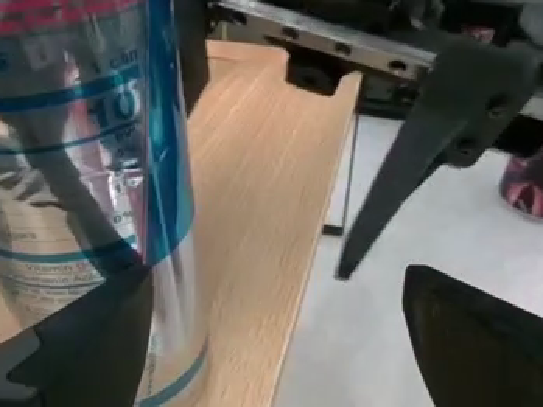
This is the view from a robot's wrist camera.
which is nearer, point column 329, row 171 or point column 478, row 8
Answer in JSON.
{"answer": "point column 329, row 171"}
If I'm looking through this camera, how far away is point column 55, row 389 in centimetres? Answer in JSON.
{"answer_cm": 5.9}
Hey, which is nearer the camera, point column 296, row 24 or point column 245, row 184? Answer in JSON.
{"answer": "point column 296, row 24"}
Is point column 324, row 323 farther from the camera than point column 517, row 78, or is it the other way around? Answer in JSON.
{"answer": "point column 324, row 323"}
